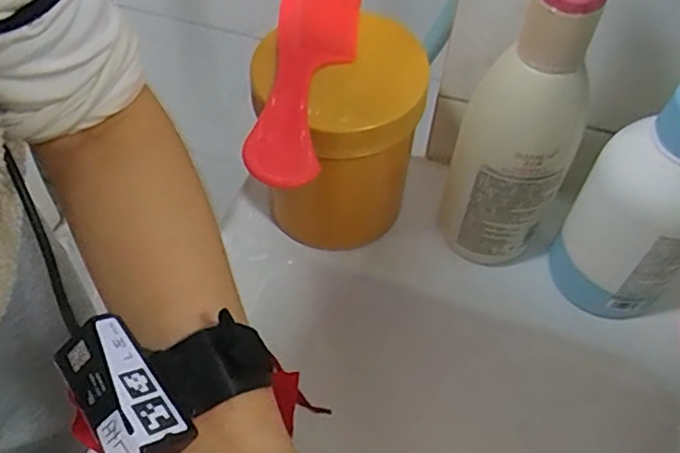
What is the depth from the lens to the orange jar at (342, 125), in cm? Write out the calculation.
Opposite edges: (362, 11), (362, 247)
Physical size across the view: about 16.4 cm
Size in the image = 247 - 11 = 236 px
Focal length: about 610 px
Depth = focal length * physical size / size in the image = 610 * 16.4 / 236 = 42.4 cm
